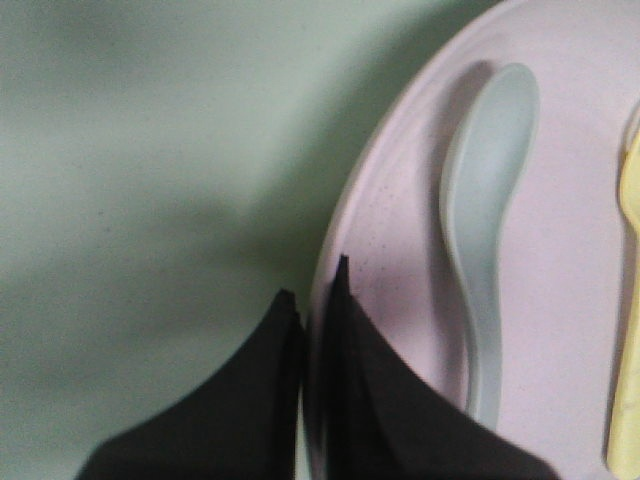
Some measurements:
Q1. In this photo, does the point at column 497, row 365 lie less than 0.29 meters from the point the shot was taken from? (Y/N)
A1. Y.

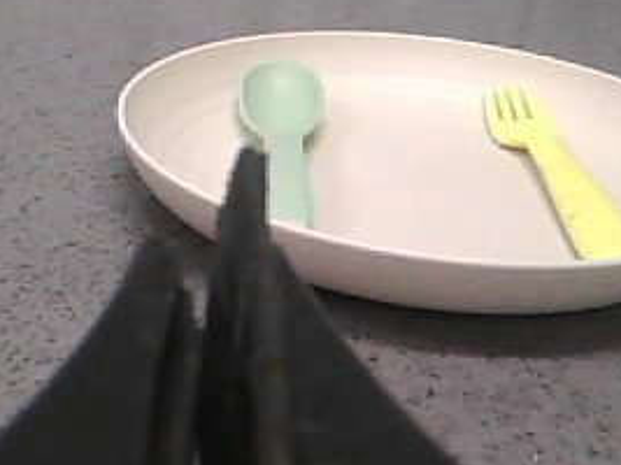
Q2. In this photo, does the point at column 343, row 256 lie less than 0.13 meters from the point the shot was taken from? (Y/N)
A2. N.

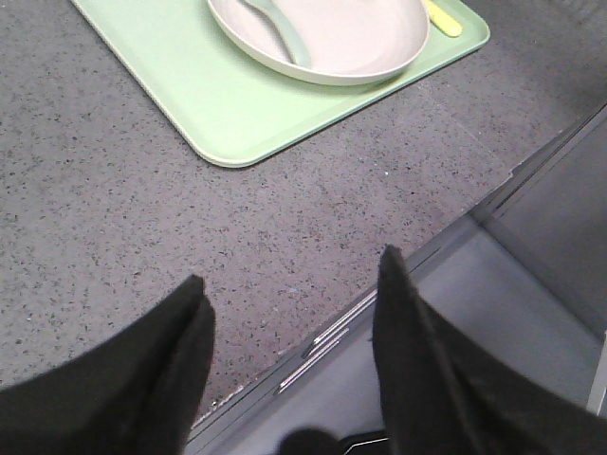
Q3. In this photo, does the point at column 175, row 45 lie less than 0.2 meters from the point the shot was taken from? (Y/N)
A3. N.

